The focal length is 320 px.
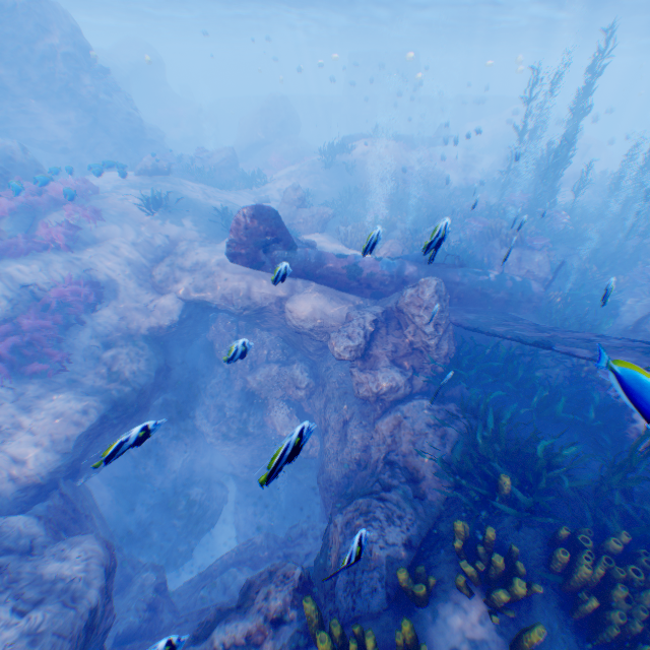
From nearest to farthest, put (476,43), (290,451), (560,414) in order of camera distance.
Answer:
1. (290,451)
2. (560,414)
3. (476,43)

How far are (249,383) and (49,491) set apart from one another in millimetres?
6186

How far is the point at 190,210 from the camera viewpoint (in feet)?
52.0

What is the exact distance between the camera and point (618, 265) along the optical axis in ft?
48.5

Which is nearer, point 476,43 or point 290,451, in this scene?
point 290,451

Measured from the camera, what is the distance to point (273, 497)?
595 inches

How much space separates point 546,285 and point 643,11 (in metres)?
35.0

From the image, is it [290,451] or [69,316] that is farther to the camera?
[69,316]

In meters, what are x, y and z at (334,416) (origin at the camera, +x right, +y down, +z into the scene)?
(0.29, 2.81, 9.92)

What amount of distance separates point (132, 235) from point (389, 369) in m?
11.8

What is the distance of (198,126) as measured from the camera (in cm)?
3681

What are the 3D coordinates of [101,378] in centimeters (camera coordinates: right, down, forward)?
(-679, 162, 985)

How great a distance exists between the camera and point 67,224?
1223 centimetres

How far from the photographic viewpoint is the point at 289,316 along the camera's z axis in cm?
1021

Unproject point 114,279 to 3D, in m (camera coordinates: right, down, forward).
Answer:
(-7.83, -1.68, 12.07)

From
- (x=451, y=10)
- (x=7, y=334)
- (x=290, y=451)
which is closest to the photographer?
(x=290, y=451)

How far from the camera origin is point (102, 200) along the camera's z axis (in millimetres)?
14383

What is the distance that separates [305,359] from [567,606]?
30.3ft

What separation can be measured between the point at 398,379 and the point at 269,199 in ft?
56.2

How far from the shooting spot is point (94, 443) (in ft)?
28.3

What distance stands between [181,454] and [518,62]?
37.4 metres

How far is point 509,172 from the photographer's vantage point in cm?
1866

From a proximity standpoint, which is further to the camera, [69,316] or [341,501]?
[69,316]
